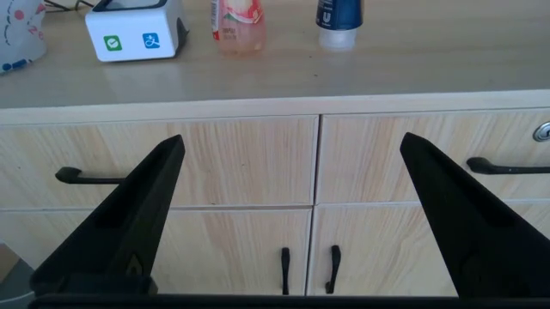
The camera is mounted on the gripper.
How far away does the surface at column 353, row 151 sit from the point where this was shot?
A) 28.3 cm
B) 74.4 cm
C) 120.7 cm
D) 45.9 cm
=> A
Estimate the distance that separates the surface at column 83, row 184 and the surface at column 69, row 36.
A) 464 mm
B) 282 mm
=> B
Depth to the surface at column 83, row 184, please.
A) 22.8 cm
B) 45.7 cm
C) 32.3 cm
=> C
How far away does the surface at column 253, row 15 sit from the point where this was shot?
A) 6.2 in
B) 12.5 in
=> B
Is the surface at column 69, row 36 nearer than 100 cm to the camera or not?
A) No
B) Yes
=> B
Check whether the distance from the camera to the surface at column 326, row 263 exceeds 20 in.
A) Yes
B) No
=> B
